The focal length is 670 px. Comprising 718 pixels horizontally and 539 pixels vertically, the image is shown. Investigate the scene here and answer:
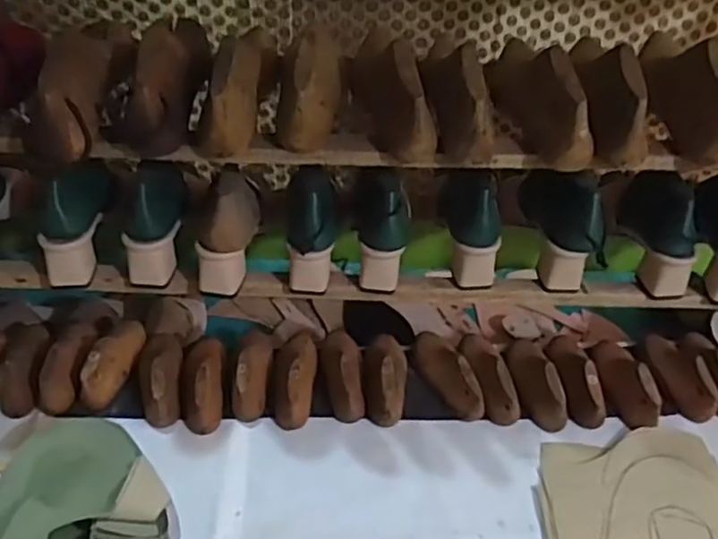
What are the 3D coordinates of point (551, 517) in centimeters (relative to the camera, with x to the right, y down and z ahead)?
(20.2, 25.9, 70.4)

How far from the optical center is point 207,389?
768mm

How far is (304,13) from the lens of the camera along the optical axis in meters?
0.942

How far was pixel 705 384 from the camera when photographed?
0.808 metres

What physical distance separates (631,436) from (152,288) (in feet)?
1.945

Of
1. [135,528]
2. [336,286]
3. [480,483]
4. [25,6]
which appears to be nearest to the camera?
[135,528]

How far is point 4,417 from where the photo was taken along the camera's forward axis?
0.778m

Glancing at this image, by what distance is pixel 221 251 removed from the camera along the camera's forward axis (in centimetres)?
76.0

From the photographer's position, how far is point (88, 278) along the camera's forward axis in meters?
0.786

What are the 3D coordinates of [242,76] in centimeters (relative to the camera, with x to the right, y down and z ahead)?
(-11.9, -19.6, 68.2)

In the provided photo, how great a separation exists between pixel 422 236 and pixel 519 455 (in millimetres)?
551

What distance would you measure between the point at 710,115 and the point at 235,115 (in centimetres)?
47.1

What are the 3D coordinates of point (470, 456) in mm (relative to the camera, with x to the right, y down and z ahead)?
(127, 213, 765)

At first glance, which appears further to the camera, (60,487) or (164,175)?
(164,175)

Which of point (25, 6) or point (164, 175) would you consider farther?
point (25, 6)

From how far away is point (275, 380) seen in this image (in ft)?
2.647

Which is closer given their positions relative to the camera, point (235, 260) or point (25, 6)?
point (235, 260)

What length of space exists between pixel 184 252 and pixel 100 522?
326 millimetres

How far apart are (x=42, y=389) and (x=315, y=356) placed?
322 millimetres

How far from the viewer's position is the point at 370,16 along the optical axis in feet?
3.102

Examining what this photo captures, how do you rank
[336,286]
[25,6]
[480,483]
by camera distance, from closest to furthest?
[480,483], [336,286], [25,6]

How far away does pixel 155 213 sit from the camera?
770 millimetres

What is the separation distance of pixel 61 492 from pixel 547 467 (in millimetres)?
516
